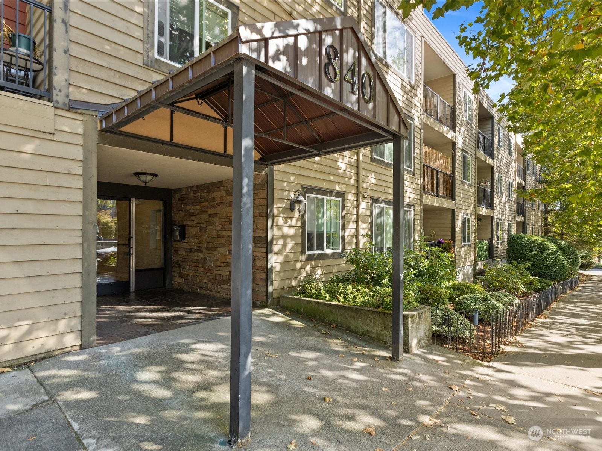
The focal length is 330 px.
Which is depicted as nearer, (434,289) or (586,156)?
(586,156)

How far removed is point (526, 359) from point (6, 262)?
713 centimetres

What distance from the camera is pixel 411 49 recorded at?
1148cm

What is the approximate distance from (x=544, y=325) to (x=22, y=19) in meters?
11.5

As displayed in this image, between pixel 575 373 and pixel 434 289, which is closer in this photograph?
pixel 575 373

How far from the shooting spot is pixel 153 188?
836cm

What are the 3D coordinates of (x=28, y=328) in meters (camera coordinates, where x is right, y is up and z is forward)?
(-3.09, -1.16, 3.76)

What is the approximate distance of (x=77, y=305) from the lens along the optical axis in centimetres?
412

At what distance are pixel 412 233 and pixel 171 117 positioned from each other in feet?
28.2

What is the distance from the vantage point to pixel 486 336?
257 inches

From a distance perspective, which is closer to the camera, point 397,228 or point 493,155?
point 397,228

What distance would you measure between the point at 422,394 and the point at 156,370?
2970 millimetres

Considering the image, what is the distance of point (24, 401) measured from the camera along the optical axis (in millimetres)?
2994

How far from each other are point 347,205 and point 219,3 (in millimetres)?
5206

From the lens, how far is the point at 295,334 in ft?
17.4

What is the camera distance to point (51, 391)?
3.18m

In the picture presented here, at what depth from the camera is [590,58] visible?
4070 mm

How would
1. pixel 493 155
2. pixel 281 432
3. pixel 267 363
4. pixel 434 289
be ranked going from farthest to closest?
pixel 493 155 > pixel 434 289 > pixel 267 363 > pixel 281 432

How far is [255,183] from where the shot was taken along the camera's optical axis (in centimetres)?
694

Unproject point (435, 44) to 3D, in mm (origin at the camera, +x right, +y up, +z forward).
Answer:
(5213, 7021, 12891)

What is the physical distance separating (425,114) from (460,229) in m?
5.44

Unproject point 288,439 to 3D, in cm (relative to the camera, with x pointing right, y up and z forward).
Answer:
(-10, -174, 271)

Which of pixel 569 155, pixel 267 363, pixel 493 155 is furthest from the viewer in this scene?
pixel 493 155
